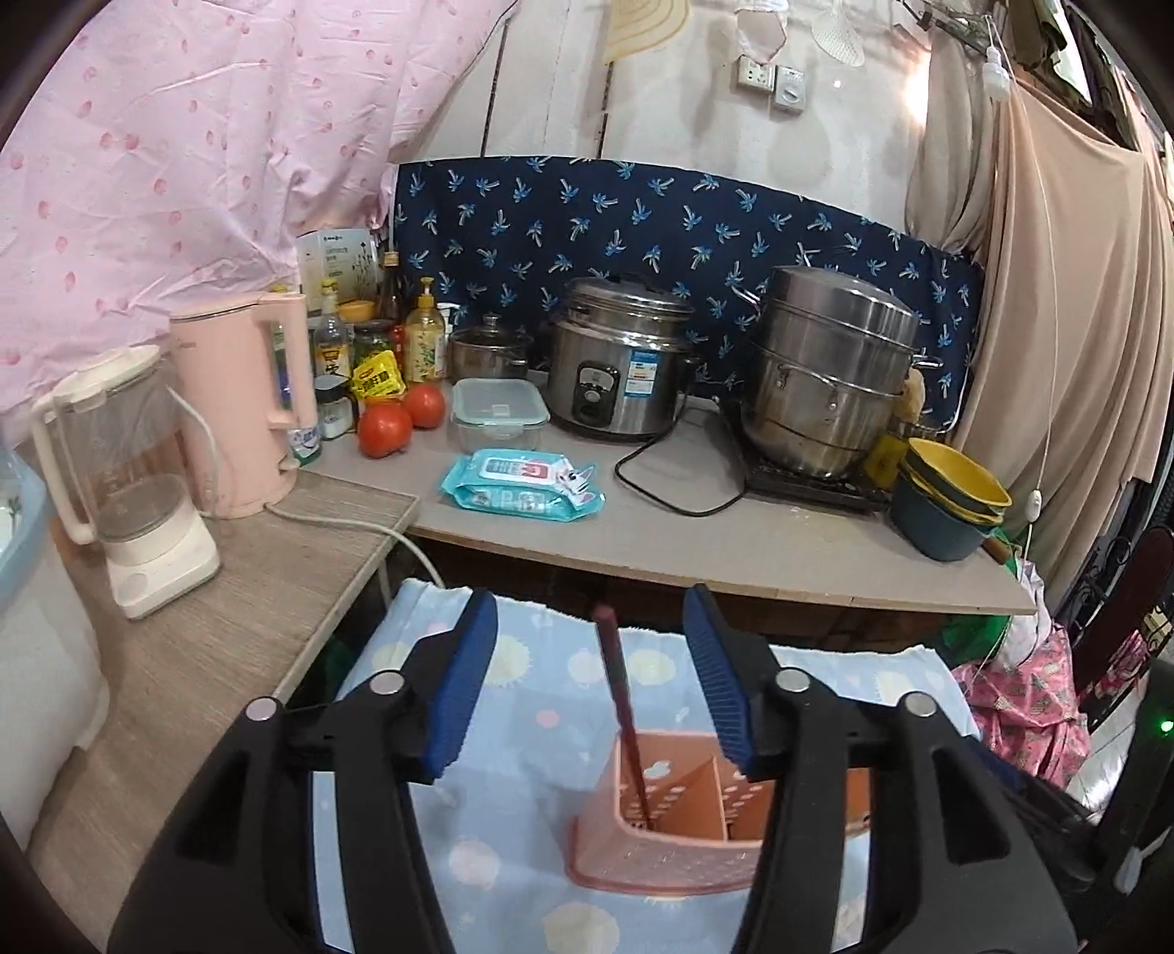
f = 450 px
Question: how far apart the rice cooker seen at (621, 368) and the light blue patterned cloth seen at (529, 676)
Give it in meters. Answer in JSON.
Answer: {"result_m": 0.492}

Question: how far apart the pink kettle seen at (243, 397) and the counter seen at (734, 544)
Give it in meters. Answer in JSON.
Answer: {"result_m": 0.621}

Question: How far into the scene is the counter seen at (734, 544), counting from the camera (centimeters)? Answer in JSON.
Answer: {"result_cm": 57.2}

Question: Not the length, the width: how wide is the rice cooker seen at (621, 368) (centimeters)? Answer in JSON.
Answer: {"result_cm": 24.1}

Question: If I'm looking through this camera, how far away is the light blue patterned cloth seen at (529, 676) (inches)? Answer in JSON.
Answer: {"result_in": 14.7}

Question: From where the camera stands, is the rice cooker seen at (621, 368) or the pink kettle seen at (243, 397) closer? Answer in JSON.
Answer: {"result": "pink kettle"}

